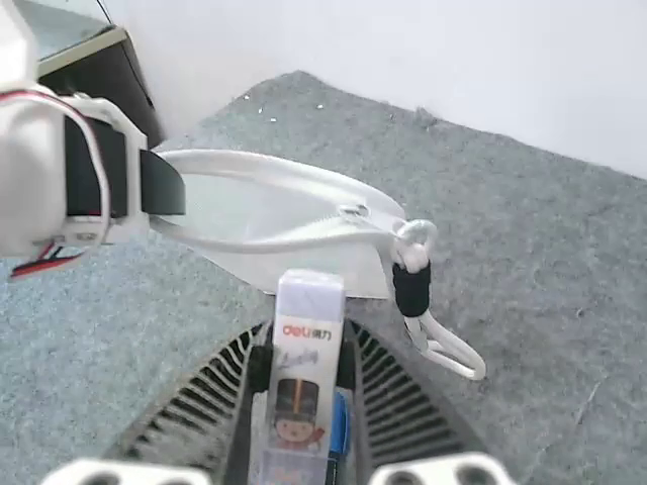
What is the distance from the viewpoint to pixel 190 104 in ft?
3.314

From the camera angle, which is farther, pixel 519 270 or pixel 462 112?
pixel 462 112

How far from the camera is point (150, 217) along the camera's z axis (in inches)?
7.93

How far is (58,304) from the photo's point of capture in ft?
1.371

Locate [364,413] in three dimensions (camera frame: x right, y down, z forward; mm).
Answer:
(6, 34, 91)

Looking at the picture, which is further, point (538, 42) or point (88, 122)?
point (538, 42)

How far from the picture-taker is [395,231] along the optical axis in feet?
0.614

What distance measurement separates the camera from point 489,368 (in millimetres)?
311

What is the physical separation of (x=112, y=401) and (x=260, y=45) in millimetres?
574

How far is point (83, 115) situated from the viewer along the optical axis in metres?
0.157

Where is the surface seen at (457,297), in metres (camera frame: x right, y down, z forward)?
(0.097, 0.043, 0.356)

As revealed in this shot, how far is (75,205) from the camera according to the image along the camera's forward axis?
162mm

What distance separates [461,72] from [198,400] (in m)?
0.483

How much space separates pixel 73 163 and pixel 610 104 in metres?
0.425

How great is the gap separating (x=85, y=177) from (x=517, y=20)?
0.407m

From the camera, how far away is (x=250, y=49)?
0.740 meters
